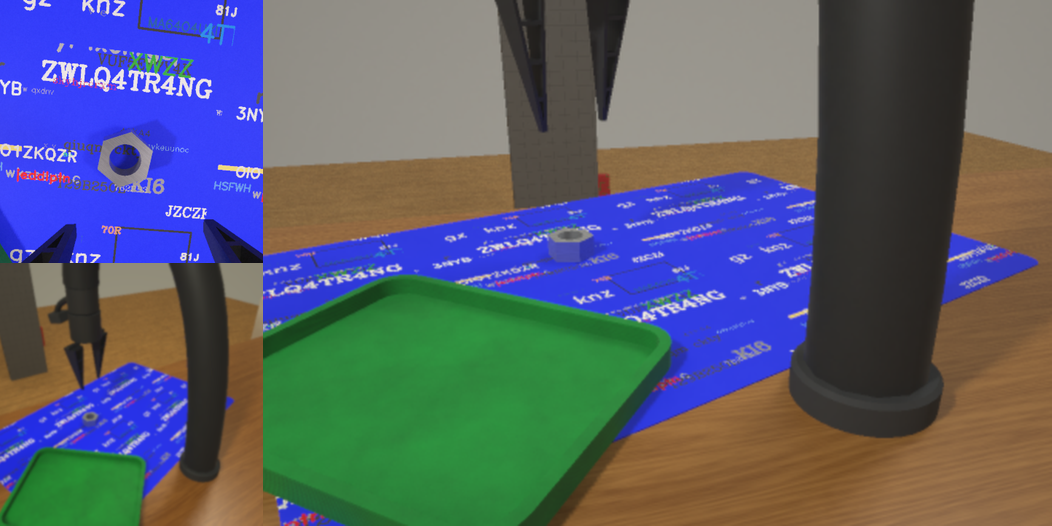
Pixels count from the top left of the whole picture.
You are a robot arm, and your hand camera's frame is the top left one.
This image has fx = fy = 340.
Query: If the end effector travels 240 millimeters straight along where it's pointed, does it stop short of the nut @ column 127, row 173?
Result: no
